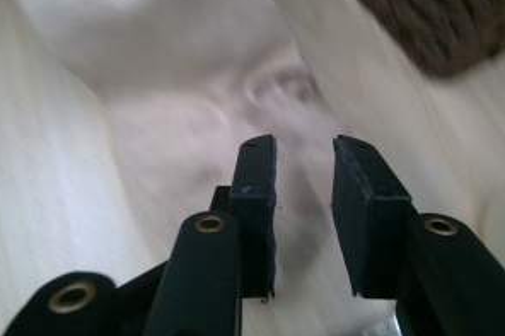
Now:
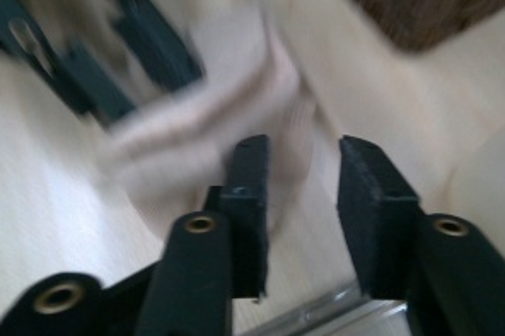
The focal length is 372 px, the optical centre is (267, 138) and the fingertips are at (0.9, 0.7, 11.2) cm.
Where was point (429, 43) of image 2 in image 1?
[460, 69]
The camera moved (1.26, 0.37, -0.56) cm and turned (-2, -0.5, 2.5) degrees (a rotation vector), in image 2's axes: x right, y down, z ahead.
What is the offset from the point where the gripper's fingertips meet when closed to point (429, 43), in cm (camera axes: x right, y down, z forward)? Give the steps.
Match in image 1: (460, 69)
Lens distortion: small
With the camera's turn undone = (460, 69) rotated by (2, 0.5, -2.5) degrees = (462, 47)
Shift in x = 462 - 429 = 33 px
Pixels from centre = 462 - 267 = 195 px
Depth = (focal length * move right - pixels from centre * move ahead) / shift = (372 * 1.26 - 195 * (-0.56)) / 33 = (468.72 - (-109.2)) / 33 = 577.92 / 33 = 17.5 cm
Right of the camera = (x - centre x) * depth / focal length = (429 - 267) * 17.5 / 372 = 7.6 cm
Down from the camera = (y - centre y) * depth / focal length = (43 - 138) * 17.5 / 372 = -4.5 cm
From the fingertips = (right, down, depth) - fingertips = (7.6, -4.5, 17.5) - (0.9, 0.7, 11.2) = (6.7, -5.2, 6.3) cm
If I closed now, would that point be between the fingertips? no
